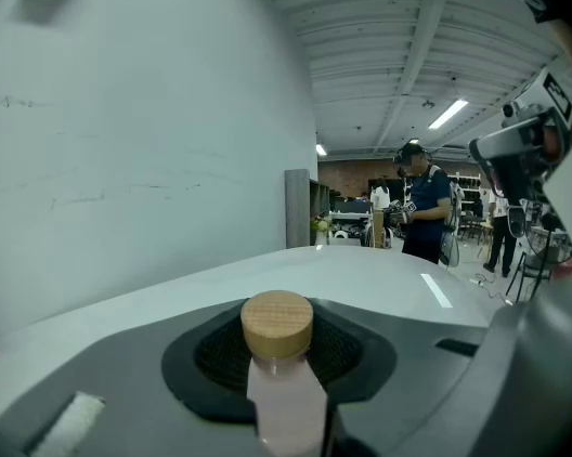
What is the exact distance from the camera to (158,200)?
0.27 metres

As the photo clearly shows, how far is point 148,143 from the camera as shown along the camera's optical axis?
23.1 cm

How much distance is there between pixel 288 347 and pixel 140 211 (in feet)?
1.07

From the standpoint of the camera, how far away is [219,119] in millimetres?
393

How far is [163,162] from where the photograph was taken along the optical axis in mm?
267

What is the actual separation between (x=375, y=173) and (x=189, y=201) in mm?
4984

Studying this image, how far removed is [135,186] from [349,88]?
3021 millimetres

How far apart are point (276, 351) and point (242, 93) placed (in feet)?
2.27

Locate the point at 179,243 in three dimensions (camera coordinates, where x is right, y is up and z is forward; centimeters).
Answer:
(-23.8, -3.5, 32.3)

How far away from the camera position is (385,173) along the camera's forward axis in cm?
416.6

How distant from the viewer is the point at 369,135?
12.619 feet

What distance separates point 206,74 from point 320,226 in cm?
92.2

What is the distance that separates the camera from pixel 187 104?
0.29 m

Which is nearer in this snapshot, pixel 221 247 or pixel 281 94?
pixel 221 247

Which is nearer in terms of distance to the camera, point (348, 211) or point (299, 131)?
point (299, 131)

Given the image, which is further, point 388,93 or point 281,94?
point 388,93

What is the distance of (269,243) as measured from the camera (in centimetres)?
73.4

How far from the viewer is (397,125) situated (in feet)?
10.11

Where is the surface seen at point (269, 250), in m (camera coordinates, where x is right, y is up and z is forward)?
(-0.076, -0.102, 0.739)

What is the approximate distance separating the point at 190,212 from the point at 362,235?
362.1cm

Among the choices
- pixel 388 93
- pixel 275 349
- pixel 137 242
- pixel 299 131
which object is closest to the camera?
pixel 275 349

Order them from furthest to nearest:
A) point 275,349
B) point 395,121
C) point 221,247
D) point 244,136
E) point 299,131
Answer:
point 395,121 > point 299,131 > point 244,136 > point 221,247 > point 275,349

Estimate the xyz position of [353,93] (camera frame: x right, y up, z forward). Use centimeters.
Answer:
(115.2, 219.1, 210.7)
